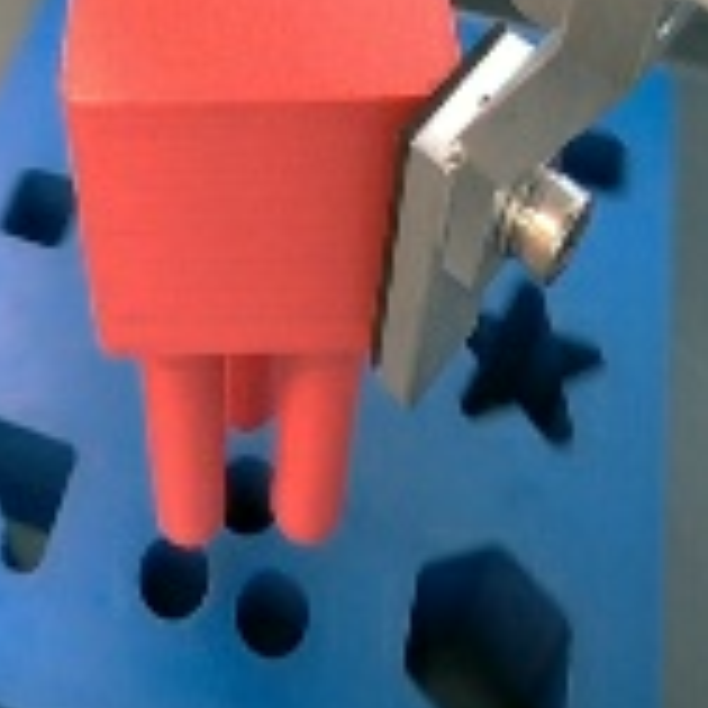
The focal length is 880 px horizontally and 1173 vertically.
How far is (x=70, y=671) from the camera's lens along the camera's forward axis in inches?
8.09

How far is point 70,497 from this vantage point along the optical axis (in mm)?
227

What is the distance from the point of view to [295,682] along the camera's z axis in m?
0.212

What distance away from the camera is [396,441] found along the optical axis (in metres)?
0.246

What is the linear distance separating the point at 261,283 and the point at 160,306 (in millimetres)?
16

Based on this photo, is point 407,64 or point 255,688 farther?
point 255,688

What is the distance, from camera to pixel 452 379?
0.257 metres

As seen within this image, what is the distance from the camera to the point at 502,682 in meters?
0.265

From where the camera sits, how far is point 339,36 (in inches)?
4.57

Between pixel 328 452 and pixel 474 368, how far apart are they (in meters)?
0.105

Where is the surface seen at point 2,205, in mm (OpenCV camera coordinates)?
(-112, -36, 270)

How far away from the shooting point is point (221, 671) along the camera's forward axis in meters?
0.210

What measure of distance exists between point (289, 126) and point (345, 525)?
132 millimetres

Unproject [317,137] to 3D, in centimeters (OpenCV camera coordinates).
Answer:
(-0.5, -2.1, 11.4)

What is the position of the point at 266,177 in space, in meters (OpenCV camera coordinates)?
(-0.012, -0.018, 0.117)

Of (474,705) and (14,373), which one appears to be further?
(474,705)

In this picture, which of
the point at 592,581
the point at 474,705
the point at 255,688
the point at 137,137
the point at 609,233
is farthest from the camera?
the point at 609,233

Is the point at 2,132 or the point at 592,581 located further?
the point at 2,132

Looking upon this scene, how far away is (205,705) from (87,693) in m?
0.029

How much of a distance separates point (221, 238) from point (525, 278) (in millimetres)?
169

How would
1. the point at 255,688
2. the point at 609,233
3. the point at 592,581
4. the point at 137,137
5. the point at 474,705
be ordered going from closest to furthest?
the point at 137,137 < the point at 255,688 < the point at 592,581 < the point at 474,705 < the point at 609,233

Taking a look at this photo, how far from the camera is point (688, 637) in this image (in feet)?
0.938
